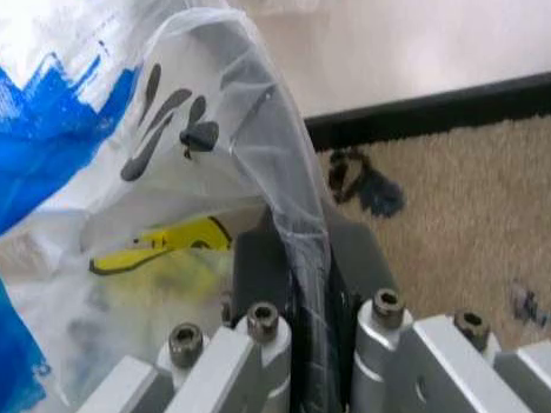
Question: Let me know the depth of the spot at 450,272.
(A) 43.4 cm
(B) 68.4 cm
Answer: (A) 43.4 cm

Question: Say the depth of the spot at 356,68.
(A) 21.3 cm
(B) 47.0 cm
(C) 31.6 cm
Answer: (B) 47.0 cm

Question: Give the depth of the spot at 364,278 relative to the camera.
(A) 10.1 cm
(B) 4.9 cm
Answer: (A) 10.1 cm

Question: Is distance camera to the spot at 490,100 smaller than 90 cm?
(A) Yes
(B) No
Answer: (A) Yes

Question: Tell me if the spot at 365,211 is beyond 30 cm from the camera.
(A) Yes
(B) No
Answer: (A) Yes

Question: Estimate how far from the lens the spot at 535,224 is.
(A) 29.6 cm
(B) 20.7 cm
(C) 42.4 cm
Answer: (C) 42.4 cm

